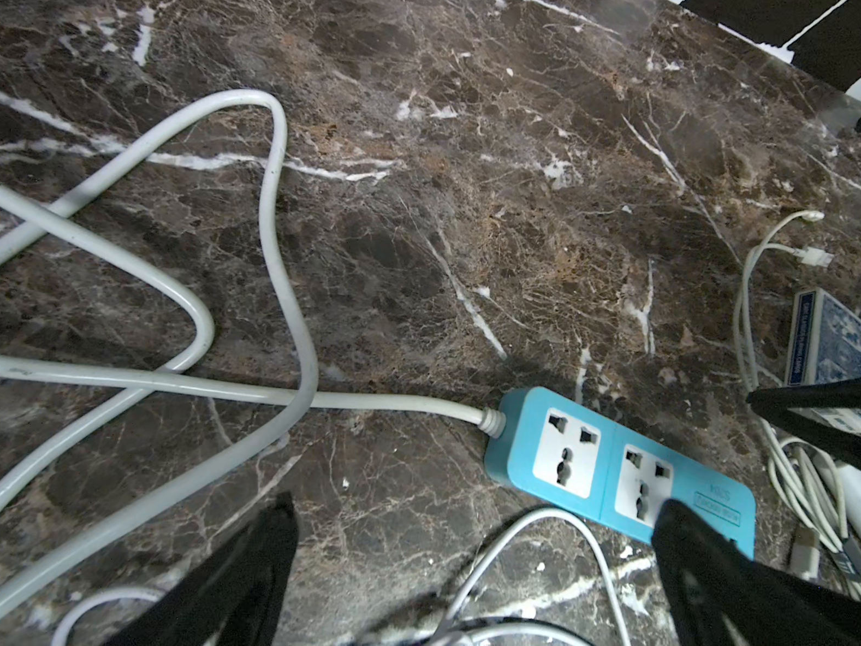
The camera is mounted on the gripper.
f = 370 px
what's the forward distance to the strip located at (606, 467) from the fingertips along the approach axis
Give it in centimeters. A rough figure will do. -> 7 centimeters in the pointing direction.
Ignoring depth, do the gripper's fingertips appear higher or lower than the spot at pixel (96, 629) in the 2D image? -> In the 2D image, the gripper's fingertips appear higher than the spot at pixel (96, 629).
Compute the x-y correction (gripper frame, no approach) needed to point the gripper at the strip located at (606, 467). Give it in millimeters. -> The in-plane displacement from the gripper axis to the strip located at (606, 467) amounts to 73 millimeters to the right and 69 millimeters down.
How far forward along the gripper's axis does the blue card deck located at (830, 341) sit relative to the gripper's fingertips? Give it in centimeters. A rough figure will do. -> Still 19 centimeters.
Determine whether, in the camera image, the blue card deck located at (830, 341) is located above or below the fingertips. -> The blue card deck located at (830, 341) appears above the fingertips in the camera image.
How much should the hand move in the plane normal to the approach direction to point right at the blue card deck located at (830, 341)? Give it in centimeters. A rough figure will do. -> In the end effector's frame, pointing the fingers straight at the blue card deck located at (830, 341) calls for a shift of 29 centimeters to the right and 7 centimeters down.
